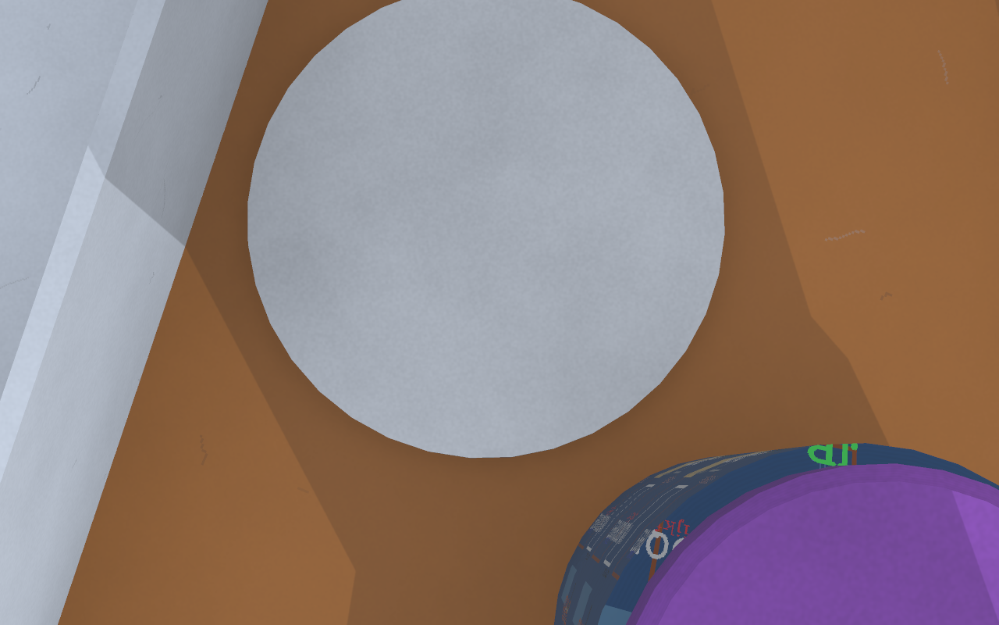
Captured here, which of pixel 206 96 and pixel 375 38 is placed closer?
pixel 206 96

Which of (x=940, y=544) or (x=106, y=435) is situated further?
(x=106, y=435)

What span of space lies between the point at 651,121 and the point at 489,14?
1.49 inches

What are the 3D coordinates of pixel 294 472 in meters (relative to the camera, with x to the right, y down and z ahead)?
(-0.040, 0.031, 0.358)

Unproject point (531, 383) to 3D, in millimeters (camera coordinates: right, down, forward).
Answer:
(6, 14, 355)

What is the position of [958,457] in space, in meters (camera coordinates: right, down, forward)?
(0.088, 0.028, 0.357)

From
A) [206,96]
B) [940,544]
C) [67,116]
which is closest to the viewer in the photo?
[940,544]

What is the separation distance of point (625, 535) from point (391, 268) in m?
0.112

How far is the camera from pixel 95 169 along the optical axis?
287mm

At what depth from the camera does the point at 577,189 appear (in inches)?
14.11

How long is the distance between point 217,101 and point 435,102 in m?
0.042

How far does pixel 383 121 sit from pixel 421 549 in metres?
0.083

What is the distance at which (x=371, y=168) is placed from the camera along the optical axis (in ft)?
1.177

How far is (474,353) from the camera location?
1.166 ft

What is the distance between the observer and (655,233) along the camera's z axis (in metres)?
0.357

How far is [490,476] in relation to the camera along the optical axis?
14.07 inches

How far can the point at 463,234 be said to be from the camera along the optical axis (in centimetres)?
35.8

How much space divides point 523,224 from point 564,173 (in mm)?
13

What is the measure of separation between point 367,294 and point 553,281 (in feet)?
0.117

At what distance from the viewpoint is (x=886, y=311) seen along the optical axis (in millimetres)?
360

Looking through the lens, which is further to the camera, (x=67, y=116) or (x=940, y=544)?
(x=67, y=116)

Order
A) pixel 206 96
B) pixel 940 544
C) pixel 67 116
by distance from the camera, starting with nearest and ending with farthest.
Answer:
pixel 940 544
pixel 206 96
pixel 67 116

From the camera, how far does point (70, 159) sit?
36.0 centimetres
